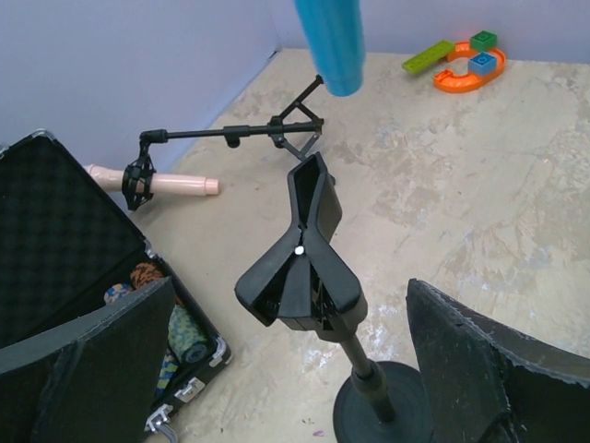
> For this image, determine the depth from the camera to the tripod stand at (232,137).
61.8 cm
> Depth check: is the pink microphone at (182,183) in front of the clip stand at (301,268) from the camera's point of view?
nope
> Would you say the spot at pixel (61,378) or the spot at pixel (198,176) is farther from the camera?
the spot at pixel (198,176)
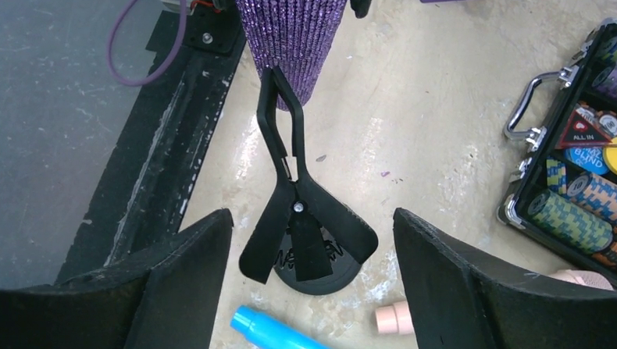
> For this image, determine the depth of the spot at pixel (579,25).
45.1 cm
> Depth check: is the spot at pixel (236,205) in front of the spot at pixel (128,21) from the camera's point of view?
yep
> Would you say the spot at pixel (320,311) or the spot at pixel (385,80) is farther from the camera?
the spot at pixel (385,80)
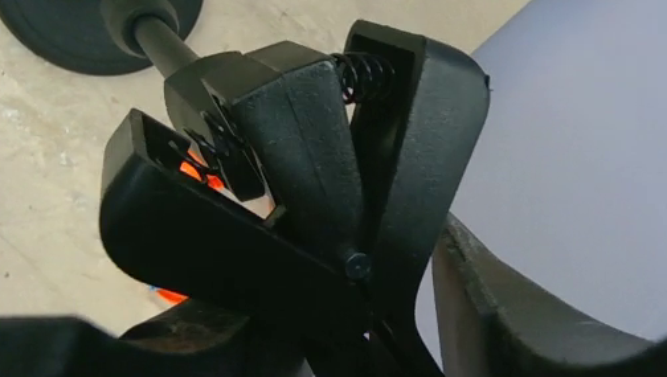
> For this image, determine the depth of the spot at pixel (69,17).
31.1 cm
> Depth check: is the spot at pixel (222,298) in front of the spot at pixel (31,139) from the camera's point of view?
yep
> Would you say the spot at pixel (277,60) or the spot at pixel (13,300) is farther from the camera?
the spot at pixel (13,300)
